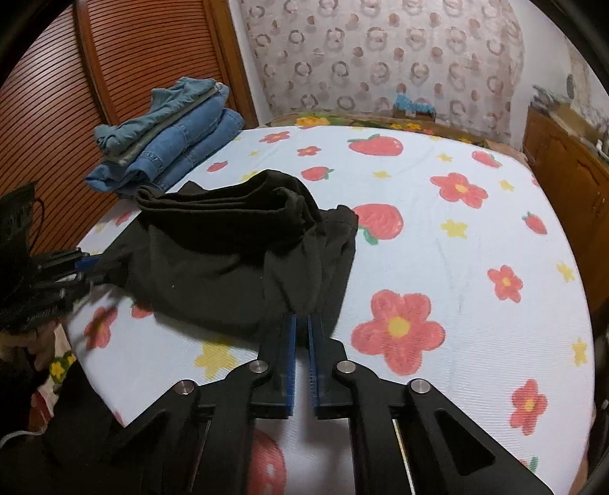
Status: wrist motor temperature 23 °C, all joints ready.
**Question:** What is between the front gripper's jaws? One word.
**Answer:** Nothing

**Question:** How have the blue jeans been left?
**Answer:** Folded and stacked

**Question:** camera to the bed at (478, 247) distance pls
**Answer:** 0.18 m

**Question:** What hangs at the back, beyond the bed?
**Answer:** A patterned curtain

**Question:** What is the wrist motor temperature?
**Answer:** 23 °C

